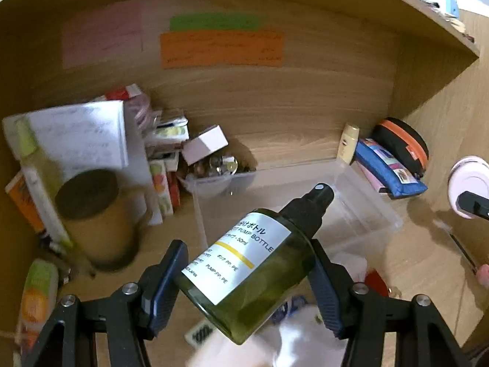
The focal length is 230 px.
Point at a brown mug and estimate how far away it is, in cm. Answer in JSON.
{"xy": [98, 220], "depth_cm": 20.4}
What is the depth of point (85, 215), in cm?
19.6
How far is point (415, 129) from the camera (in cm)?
43.6
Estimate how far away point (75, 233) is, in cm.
20.5
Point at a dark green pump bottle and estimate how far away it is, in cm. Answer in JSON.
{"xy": [249, 272], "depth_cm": 8.6}
